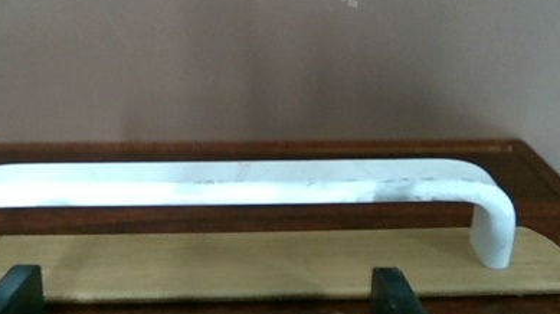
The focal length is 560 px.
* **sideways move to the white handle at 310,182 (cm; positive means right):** 2.9
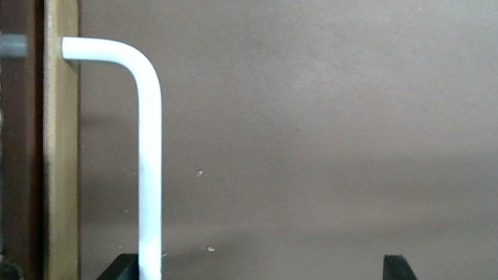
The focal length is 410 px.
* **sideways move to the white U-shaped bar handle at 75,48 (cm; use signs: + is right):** -6.2
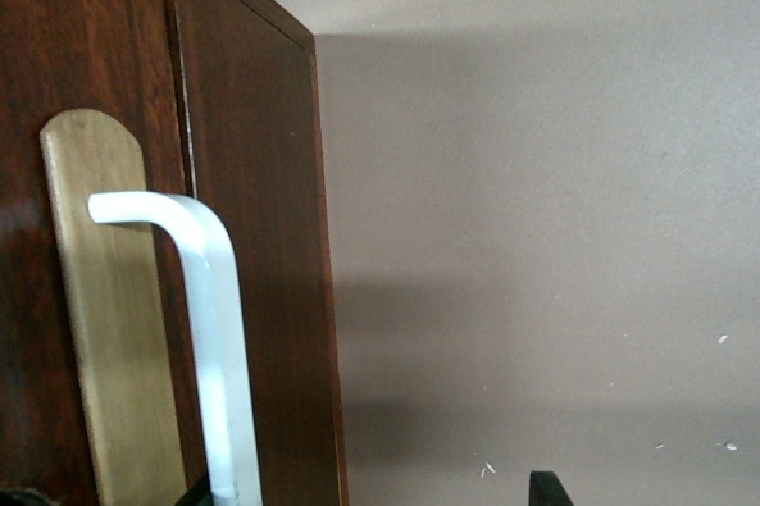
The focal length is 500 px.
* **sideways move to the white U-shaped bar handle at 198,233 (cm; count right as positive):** -4.1
